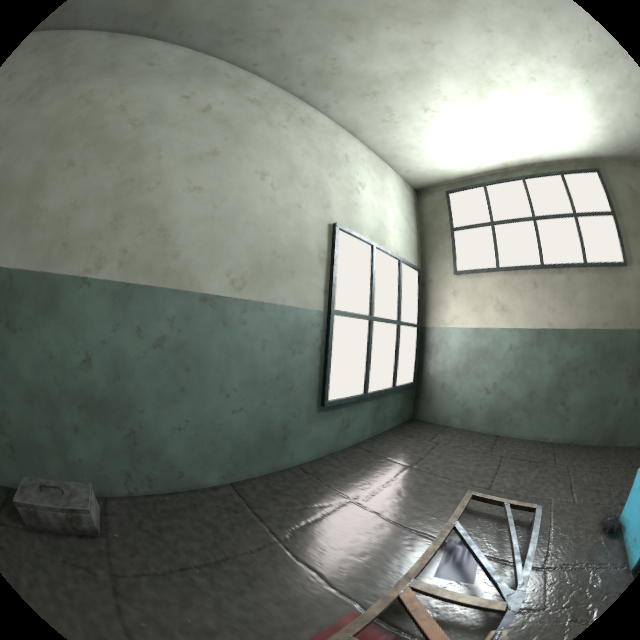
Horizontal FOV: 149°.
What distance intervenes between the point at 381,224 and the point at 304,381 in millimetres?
1614

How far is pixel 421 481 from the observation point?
1.280 metres

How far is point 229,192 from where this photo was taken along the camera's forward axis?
3.934 ft

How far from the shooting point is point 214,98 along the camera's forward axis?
1.037 meters

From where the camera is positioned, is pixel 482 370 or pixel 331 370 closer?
pixel 331 370

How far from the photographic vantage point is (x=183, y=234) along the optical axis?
1047mm

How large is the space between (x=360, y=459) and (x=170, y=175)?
7.294 ft

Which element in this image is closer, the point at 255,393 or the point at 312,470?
the point at 255,393

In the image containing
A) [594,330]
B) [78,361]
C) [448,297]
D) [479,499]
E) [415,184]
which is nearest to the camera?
[78,361]

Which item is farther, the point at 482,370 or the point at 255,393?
the point at 482,370

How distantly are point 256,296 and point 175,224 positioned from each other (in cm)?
59.8

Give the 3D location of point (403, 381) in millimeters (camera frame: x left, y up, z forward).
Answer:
(-881, -649, 2438)

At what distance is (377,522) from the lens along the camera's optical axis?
3.005 ft

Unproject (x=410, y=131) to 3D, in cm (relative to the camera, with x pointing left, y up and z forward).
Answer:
(-86.7, 180.6, 175.8)

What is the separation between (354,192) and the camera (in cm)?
193.0

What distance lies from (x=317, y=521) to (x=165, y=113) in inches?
92.96

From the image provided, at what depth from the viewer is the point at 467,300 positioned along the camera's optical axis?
2.303m

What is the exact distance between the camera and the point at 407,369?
249.0 centimetres

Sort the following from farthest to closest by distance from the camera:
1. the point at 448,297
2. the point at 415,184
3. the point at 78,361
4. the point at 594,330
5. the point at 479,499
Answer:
1. the point at 415,184
2. the point at 448,297
3. the point at 594,330
4. the point at 479,499
5. the point at 78,361

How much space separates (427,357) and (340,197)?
194.1 cm

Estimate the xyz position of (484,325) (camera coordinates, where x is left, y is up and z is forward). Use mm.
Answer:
(-1693, -57, 2140)

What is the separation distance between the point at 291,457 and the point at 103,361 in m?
1.285

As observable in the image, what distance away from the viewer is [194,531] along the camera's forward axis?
2.314ft
